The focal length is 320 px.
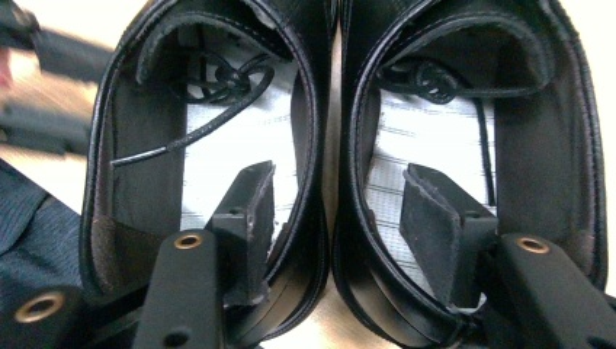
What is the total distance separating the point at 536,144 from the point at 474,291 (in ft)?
0.29

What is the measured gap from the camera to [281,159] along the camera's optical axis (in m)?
0.18

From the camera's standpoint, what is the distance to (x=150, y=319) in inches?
1.95

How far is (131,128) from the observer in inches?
5.42

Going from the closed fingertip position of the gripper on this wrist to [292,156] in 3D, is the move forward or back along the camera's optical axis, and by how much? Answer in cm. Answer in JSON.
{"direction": "forward", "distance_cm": 6.6}

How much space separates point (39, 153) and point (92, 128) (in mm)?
41

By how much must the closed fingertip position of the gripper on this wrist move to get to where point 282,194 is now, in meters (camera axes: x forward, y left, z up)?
(0.060, 0.022, -0.004)

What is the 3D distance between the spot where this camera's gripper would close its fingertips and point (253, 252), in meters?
0.04

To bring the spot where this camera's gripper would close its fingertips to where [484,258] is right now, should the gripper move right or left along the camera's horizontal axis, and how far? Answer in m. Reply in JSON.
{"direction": "right", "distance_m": 0.030}

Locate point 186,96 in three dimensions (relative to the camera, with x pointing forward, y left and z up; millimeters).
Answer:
(178, 68, 44)

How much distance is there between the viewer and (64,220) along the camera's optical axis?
8.96 inches

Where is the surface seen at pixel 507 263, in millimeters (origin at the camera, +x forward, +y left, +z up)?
(63, -40, -18)

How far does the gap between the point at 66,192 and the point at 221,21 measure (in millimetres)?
159

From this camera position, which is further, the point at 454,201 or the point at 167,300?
the point at 454,201

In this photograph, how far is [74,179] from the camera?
197 millimetres

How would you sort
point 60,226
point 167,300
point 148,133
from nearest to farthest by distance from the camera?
point 167,300
point 148,133
point 60,226

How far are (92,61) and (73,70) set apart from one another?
1.1 cm

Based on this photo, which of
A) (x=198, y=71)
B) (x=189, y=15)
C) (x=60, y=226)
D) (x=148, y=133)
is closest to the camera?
(x=189, y=15)

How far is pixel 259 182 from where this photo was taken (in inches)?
3.45

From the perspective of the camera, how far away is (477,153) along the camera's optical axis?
173mm

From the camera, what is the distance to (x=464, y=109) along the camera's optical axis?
178 mm

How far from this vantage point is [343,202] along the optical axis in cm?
9.7

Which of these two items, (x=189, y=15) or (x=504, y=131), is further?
(x=504, y=131)

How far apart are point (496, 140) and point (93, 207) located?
0.19m

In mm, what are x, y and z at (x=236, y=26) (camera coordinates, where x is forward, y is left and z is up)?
(117, 27, 55)

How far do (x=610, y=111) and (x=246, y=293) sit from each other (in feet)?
0.74

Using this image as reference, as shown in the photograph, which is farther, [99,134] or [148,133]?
[148,133]
